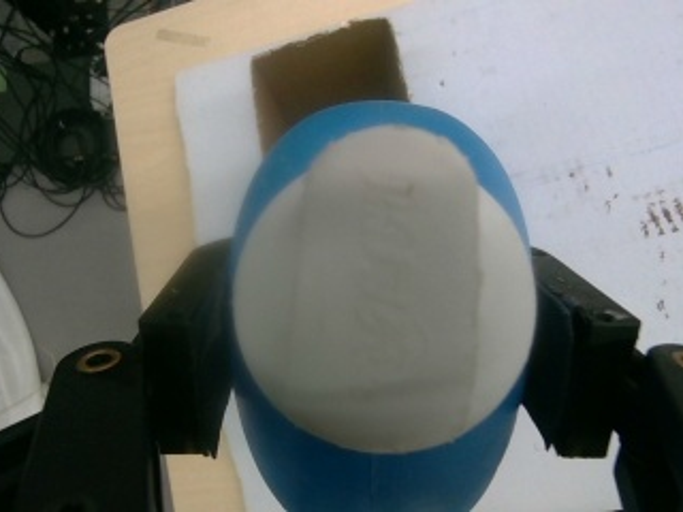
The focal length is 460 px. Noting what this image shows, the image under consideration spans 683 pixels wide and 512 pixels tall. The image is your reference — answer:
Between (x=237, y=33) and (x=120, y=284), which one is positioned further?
(x=120, y=284)

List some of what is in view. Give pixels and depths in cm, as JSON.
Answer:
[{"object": "bottle", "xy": [380, 310], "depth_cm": 6.9}]

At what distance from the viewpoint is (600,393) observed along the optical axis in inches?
3.14

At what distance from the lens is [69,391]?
0.065 m

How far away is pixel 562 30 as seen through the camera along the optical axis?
447 millimetres

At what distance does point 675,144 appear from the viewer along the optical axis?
424 mm

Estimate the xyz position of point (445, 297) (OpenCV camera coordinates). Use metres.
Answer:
(0.015, 0.006, 0.068)

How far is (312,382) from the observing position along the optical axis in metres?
0.070

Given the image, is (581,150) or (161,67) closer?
(581,150)

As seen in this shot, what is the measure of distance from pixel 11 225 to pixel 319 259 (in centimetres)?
154.0

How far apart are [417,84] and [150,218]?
31.9 centimetres

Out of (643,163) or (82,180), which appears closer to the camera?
(643,163)

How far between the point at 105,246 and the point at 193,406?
4.302 ft

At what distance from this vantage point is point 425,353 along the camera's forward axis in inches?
2.71

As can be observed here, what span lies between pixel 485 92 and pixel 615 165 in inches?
5.31

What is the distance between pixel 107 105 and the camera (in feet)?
3.920

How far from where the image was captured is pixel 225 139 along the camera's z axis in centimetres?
49.2

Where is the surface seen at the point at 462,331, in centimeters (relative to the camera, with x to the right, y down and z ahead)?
(1.8, 1.1, 6.9)
